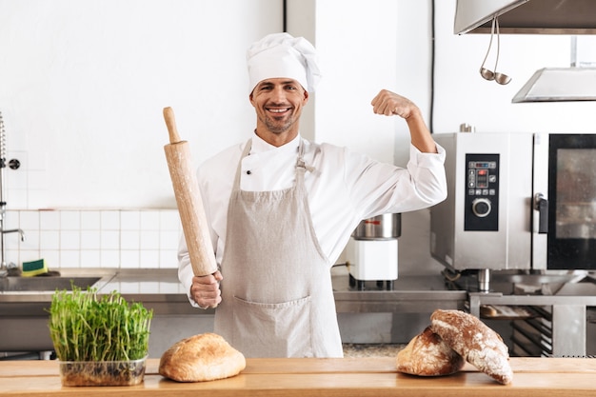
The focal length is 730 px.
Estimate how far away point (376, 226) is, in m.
3.211
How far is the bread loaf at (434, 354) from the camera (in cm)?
154.9
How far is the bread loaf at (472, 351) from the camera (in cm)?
150.4
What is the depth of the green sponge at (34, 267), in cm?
347.1
